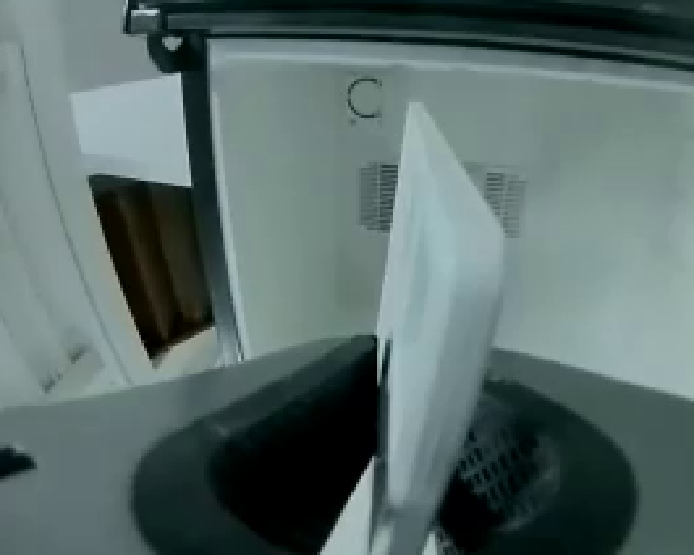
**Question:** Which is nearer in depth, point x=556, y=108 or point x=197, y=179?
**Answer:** Point x=197, y=179

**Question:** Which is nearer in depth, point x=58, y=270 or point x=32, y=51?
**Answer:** Point x=32, y=51

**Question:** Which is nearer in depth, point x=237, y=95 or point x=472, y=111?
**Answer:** Point x=237, y=95

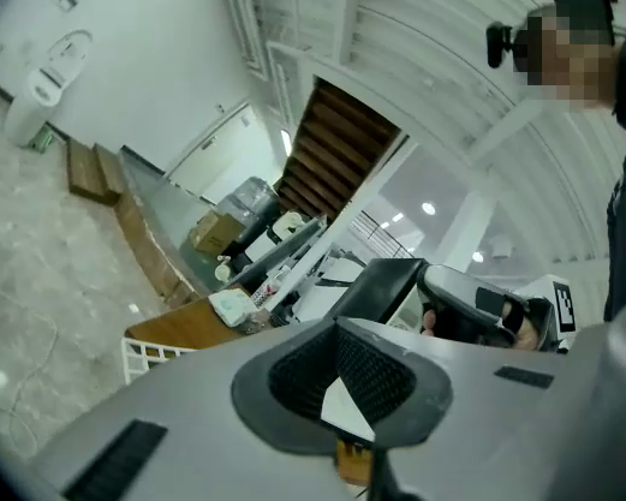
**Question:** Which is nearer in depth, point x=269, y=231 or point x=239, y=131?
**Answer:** Point x=269, y=231

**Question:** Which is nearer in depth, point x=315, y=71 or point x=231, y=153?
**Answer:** Point x=315, y=71

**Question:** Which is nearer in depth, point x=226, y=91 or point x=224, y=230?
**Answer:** Point x=224, y=230

